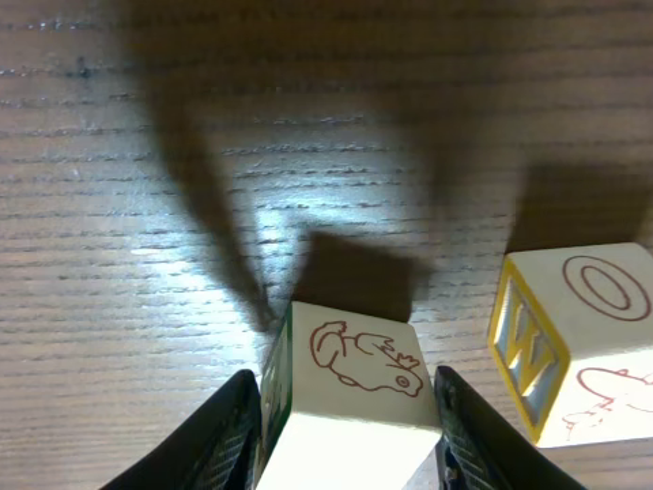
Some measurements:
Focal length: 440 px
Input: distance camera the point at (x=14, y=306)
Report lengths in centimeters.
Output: 10.0 cm
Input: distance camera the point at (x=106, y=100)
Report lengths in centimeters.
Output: 7.6 cm
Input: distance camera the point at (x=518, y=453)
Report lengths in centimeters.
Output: 6.0 cm
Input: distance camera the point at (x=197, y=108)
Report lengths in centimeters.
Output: 7.8 cm
